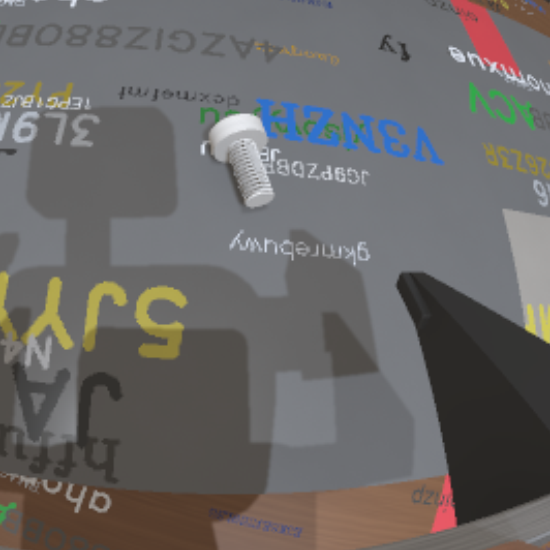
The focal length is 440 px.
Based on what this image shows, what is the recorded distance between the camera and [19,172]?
0.500 ft

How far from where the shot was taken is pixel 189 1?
0.687 feet

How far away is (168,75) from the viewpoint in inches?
7.36

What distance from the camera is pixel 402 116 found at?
8.55 inches

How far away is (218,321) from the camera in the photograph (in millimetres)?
156

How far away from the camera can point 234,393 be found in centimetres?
15.0

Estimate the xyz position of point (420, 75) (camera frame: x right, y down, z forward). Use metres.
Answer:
(0.092, -0.115, 0.235)

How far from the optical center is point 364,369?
0.17 m

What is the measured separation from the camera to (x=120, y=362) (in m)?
0.14
